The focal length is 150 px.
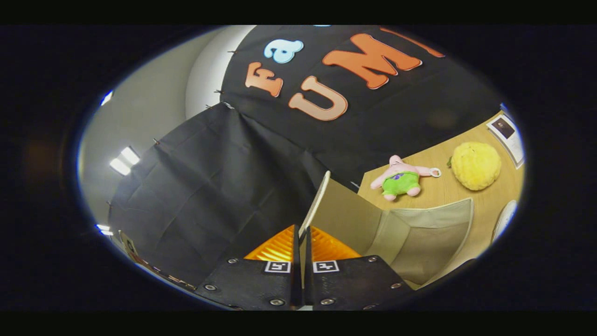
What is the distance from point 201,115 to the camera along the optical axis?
2.567 feet

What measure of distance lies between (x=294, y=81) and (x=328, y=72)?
19.4 cm

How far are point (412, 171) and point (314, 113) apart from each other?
59.4 cm

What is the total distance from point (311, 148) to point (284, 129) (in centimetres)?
23.4

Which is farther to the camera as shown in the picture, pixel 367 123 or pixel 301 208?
pixel 301 208

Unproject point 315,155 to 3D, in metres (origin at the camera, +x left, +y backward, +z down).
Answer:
(-0.080, -1.033, -0.148)

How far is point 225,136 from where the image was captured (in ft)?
2.811

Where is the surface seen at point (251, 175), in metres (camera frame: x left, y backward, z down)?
(0.313, -0.873, 0.011)

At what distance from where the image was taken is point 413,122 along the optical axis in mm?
517

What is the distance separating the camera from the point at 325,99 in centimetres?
66.9

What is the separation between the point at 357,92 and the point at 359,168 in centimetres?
54.1

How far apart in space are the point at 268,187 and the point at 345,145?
538 millimetres

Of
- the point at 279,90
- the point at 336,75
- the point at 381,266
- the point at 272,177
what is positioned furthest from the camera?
the point at 272,177

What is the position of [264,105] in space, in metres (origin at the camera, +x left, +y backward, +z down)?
(0.243, -0.863, -0.495)

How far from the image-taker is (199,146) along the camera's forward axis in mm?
739

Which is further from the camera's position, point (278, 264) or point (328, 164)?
point (328, 164)

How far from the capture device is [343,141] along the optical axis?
0.836 metres

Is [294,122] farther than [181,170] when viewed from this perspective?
Yes

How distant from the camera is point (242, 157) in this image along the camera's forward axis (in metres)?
0.880

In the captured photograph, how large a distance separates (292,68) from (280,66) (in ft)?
0.237

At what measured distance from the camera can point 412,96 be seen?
42.6 cm

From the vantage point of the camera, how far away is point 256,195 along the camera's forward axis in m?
0.859

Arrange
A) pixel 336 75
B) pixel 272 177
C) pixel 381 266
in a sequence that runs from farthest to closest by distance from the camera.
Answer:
pixel 272 177 → pixel 336 75 → pixel 381 266
